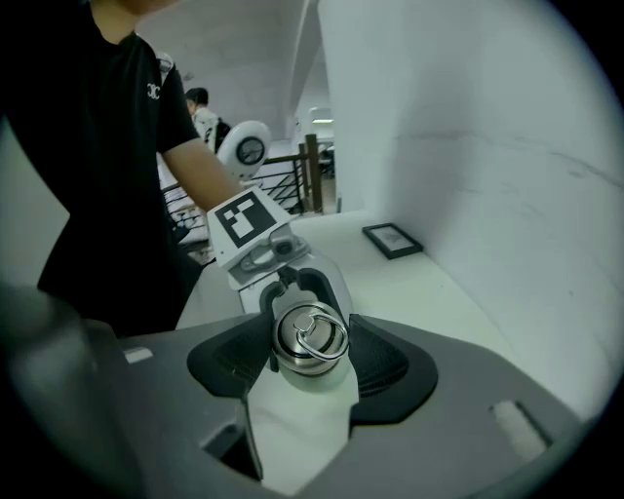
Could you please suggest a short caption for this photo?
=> Gripper holding a metal-topped object
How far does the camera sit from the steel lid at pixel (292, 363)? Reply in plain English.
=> The steel lid at pixel (292, 363) has a depth from the camera of 8.2 cm.
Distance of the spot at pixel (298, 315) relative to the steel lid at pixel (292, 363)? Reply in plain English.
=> Measured in 3D, the distance from the steel lid at pixel (292, 363) to the spot at pixel (298, 315) is 3.3 cm.
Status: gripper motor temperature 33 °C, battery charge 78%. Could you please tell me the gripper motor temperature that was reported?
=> 33 °C
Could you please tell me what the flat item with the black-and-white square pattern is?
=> A fiducial marker
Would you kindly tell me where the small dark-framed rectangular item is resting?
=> It is lying on the white surface, next to the white wall.
